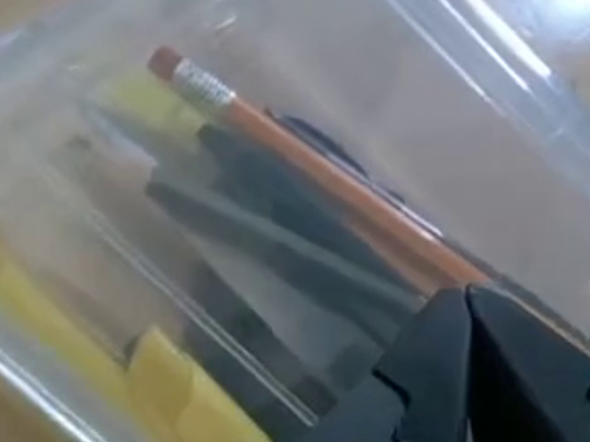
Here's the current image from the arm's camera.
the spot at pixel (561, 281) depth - 20.1 cm.
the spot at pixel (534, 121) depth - 22.3 cm.
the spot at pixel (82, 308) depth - 14.1 cm.
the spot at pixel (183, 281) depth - 15.1 cm.
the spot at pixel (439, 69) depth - 21.4 cm.
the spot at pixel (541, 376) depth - 7.1 cm.
